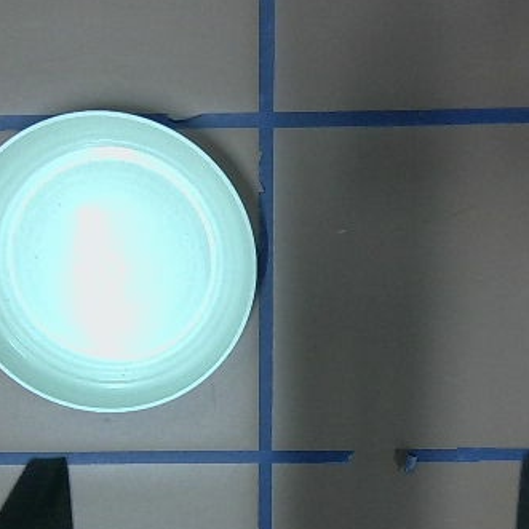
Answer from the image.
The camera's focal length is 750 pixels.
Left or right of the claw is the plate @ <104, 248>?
Left
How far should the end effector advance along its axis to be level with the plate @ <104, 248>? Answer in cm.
33.9 cm
